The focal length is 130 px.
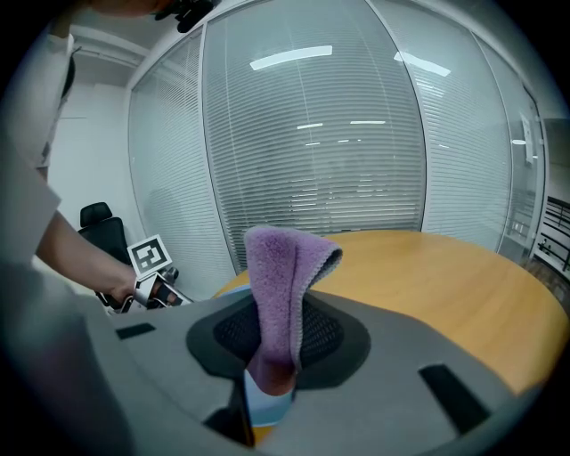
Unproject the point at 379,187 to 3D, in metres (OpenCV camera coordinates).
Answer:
(0.432, -0.165, 0.509)

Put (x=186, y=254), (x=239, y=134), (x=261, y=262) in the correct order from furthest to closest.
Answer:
1. (x=186, y=254)
2. (x=239, y=134)
3. (x=261, y=262)

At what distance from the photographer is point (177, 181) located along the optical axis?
0.744 meters

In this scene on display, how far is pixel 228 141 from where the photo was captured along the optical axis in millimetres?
600

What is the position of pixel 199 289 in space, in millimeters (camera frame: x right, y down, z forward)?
(-823, 644, 1109)

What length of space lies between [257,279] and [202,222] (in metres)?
0.892

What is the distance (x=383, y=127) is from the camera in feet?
1.377

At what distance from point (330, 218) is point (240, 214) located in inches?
18.69

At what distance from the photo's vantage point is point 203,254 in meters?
0.905

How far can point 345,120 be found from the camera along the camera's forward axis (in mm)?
455

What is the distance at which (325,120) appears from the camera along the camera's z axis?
474 mm

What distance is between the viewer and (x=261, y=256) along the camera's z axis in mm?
73

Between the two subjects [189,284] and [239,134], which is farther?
[189,284]

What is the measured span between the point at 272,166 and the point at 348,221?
44.1 cm

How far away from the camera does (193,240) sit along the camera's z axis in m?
0.880

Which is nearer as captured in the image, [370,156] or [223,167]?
[370,156]

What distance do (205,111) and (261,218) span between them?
0.704 meters
